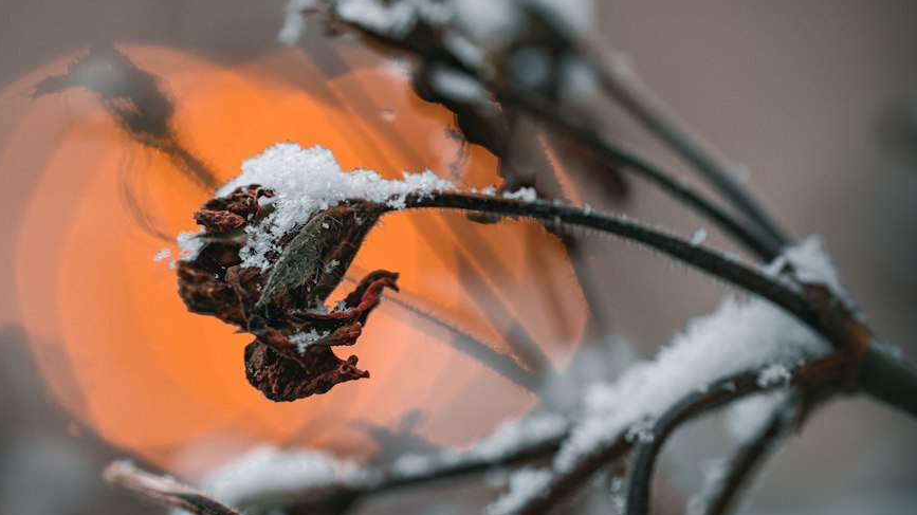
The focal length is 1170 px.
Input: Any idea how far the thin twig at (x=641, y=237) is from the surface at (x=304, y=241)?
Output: Around 2.4 cm.
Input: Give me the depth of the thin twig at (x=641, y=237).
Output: Around 7.9 cm.
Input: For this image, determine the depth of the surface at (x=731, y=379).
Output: Around 8.4 cm.
